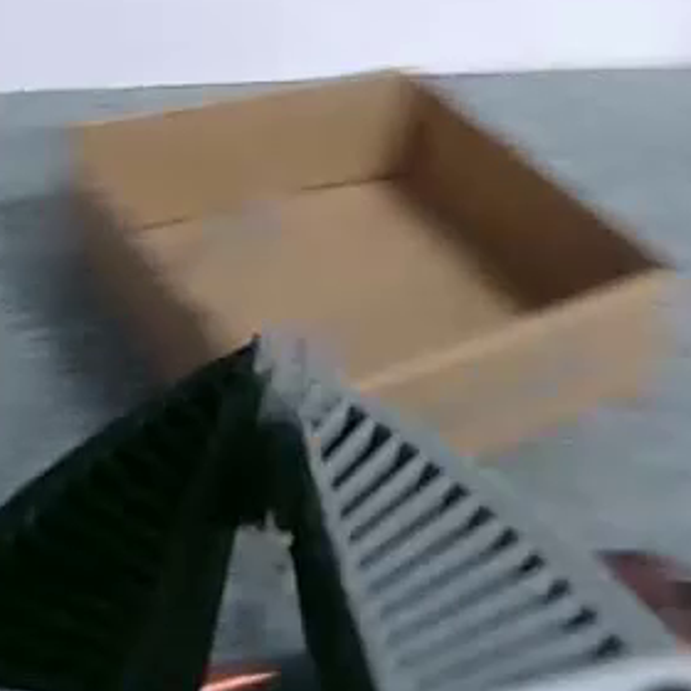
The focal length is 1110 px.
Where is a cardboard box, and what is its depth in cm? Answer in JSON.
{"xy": [346, 213], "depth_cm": 45.9}
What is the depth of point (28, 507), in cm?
10.1
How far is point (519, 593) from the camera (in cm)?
8.6
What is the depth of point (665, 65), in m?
0.653
